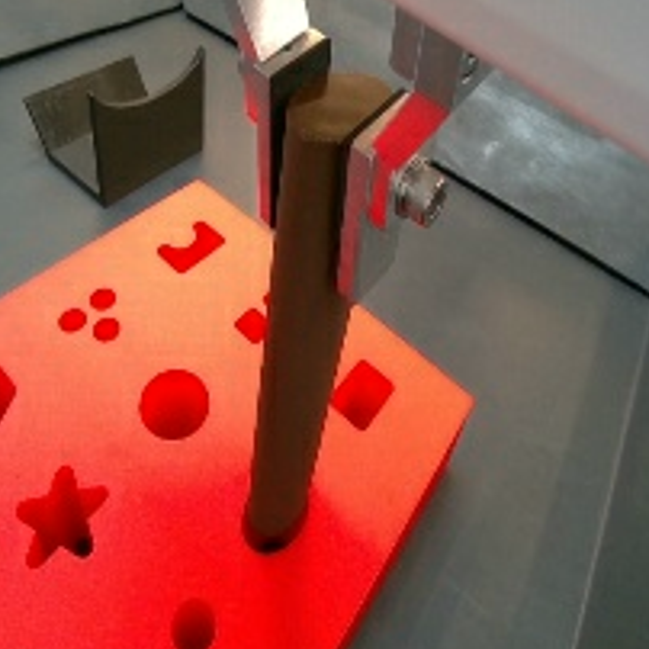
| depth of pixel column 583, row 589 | 29.2 cm. |
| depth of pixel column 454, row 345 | 39.1 cm. |
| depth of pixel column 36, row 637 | 18.0 cm. |
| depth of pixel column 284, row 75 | 13.3 cm. |
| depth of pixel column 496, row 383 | 37.5 cm. |
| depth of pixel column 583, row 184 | 49.7 cm. |
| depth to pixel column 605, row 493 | 33.4 cm. |
